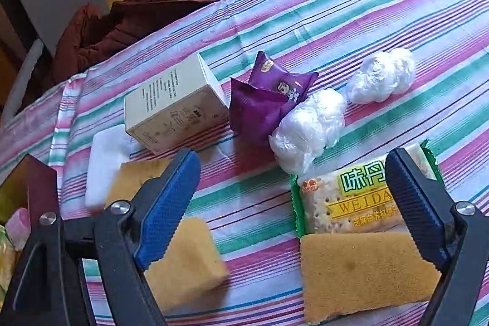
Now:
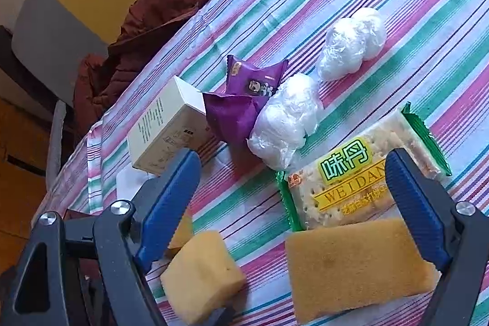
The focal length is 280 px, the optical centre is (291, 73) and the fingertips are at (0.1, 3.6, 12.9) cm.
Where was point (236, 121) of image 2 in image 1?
[264, 115]
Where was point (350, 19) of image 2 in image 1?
[389, 54]
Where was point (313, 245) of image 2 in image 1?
[333, 247]
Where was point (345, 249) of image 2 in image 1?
[366, 253]
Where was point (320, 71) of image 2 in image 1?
[354, 92]
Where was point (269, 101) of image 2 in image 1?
[300, 106]
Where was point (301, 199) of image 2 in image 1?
[314, 205]
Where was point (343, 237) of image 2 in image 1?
[365, 243]
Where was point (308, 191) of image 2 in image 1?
[322, 199]
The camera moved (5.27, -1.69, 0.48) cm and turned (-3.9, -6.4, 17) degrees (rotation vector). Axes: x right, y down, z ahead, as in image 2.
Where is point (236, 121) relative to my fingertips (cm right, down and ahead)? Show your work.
Same point in image 1: (264, 115)
Lens distortion: small
With the camera's turn undone = (264, 115) rotated by (3.9, 6.4, -17) degrees = (306, 97)
Disparity in x = 306 - 236 = 70 px
Pixels from centre = 306 - 291 = 15 px
Depth = (focal length × move right - pixels from centre × move ahead) / disparity = (280 × 5.27 - 15 × 0.48) / 70 = (1475.6 - 7.2) / 70 = 1468.4 / 70 = 21.0 cm
Right of the camera ≈ -4.3 cm
Down from the camera ≈ 3.7 cm
From the fingertips = (right, down, depth) - fingertips = (-4.3, 3.7, 21.0) - (0.1, 3.6, 12.9) = (-4.4, 0.1, 8.1) cm
If I closed now, would that point be between the fingertips? no
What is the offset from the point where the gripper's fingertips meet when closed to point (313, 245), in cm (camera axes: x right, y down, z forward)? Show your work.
Same point in image 1: (333, 247)
Lens distortion: too large to triangulate
Depth by eye ≈ 12.9 cm
Right of the camera ≈ 1.2 cm
Down from the camera ≈ 9.2 cm
From the fingertips = (right, down, depth) - fingertips = (1.2, 9.2, 12.9) - (0.1, 3.6, 12.9) = (1.1, 5.6, 0.0) cm
If I closed now, would that point be between the fingertips? no
